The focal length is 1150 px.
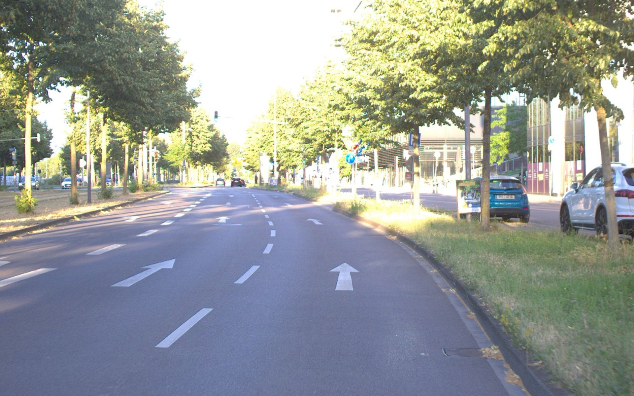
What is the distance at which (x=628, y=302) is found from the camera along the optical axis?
1167cm

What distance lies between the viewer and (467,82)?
24.5 m

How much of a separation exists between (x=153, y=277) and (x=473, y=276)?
184 inches

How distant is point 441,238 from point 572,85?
9.02 metres

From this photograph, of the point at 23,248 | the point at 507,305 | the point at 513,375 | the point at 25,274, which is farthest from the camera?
the point at 23,248

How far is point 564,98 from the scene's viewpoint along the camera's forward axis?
16.2 metres

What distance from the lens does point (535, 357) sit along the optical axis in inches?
365

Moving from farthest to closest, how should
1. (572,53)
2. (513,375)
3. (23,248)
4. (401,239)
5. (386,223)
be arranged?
(386,223)
(401,239)
(23,248)
(572,53)
(513,375)

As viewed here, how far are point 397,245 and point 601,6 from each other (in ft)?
32.3

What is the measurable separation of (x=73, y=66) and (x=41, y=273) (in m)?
18.5

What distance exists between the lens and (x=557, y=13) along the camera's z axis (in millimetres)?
15430

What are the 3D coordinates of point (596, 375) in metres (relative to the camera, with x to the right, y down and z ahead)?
(1.88, 1.19, 7.76)

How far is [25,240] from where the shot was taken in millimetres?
24234

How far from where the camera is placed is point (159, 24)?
54.6m

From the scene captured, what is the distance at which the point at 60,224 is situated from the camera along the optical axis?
100ft

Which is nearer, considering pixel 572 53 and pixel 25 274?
pixel 572 53

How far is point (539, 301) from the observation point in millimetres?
11531

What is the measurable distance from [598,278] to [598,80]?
8.43 ft

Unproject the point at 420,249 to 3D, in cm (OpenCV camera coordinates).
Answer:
(217, 108, 2429)

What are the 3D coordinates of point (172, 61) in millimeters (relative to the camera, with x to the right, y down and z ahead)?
(-6768, -6361, 54124)

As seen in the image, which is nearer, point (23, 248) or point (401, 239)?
point (23, 248)

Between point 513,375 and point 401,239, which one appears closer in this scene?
point 513,375

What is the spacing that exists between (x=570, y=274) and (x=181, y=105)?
50385mm
